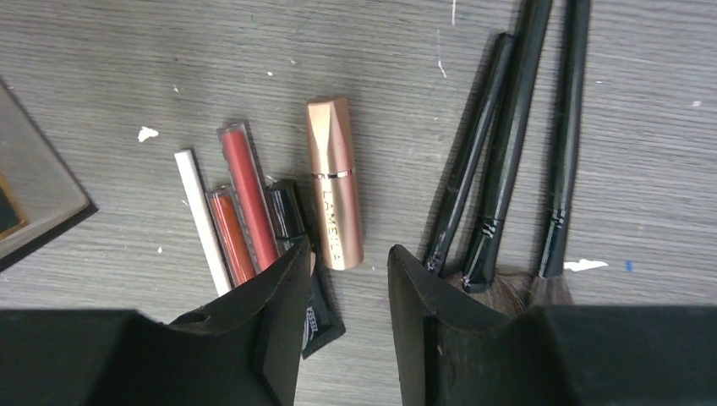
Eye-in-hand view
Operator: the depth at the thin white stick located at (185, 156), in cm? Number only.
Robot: 17.5
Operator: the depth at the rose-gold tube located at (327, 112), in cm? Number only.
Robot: 15.4
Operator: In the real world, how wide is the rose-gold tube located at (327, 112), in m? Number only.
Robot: 0.019
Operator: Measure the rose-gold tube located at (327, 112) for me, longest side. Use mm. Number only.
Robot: 79
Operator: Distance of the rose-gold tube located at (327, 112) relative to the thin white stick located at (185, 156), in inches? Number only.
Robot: 2.9
